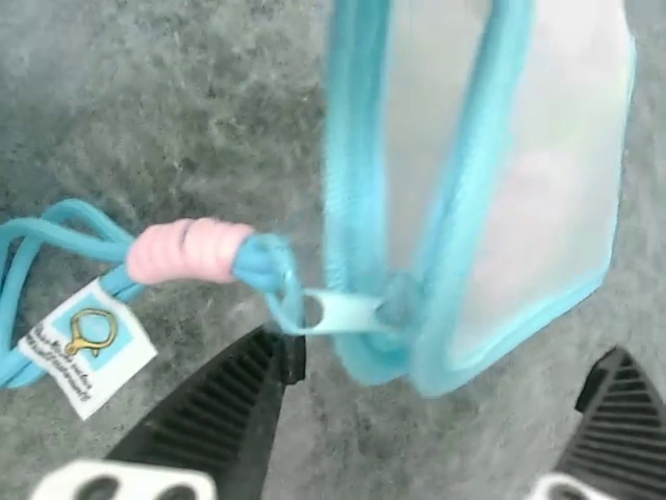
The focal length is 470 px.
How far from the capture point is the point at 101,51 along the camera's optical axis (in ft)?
0.554

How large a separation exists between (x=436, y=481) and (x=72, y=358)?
170 mm

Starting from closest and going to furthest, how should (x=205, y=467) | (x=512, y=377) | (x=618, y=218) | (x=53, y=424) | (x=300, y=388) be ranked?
(x=205, y=467), (x=53, y=424), (x=300, y=388), (x=512, y=377), (x=618, y=218)

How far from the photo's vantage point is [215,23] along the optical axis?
18.3 cm

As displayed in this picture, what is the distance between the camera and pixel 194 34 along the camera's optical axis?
180 millimetres

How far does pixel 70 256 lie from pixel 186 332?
1.94 inches

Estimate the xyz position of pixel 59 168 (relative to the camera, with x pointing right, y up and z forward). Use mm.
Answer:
(-99, 29, 165)

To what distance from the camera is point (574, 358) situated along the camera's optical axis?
25.8 cm

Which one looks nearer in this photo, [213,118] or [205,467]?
[205,467]

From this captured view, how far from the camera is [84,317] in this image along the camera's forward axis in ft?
0.515

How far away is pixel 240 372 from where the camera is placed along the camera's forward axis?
0.103m

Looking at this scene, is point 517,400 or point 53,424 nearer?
point 53,424

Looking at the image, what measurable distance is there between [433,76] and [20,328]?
19.6 centimetres

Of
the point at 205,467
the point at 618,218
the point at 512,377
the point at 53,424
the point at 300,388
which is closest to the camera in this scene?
the point at 205,467

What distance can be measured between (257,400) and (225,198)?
106 millimetres

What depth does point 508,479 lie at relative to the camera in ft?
0.799

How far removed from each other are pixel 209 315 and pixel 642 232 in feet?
0.809

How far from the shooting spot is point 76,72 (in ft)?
0.545

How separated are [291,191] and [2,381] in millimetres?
123

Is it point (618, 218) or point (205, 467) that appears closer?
point (205, 467)

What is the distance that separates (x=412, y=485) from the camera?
0.730ft

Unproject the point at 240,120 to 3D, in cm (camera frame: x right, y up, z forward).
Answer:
(-4.1, 5.2, 18.7)

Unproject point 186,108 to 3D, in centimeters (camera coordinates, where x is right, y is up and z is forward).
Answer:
(-6.0, 5.4, 18.0)
